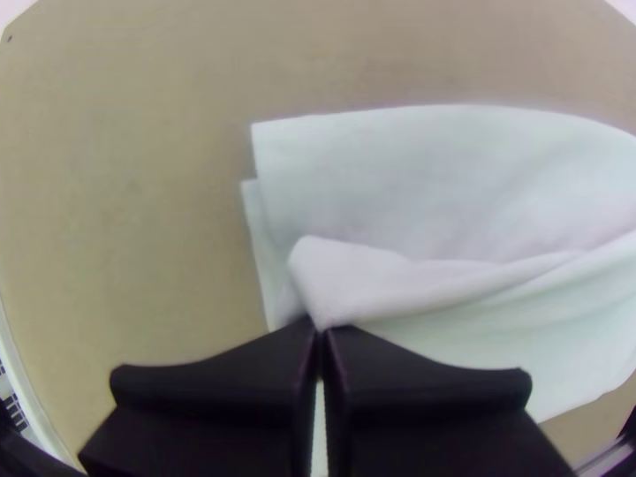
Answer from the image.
what is distance of the point at 564,111 to the camera
(Unit: millimeters) Roughly is fine. Answer in a sentence.
Answer:
The distance between the camera and the point at 564,111 comes out to 136 millimetres.
Camera-to-point at 359,51 range? (Unit: millimeters) Roughly is fine. Answer in a sentence.
Answer:
Measured from the camera, the point at 359,51 is 129 millimetres away.
Tell me how far into the scene the point at 190,162 sits, measured from the camera. (Unit: millimeters) Roughly is fine. Answer in a sentence.
Answer:
Measured from the camera, the point at 190,162 is 133 millimetres away.
depth from camera for the point at 575,269
(Unit: millimeters) Roughly is fine. Answer in a sentence.
Answer:
The z-distance from the camera to the point at 575,269 is 134 millimetres.
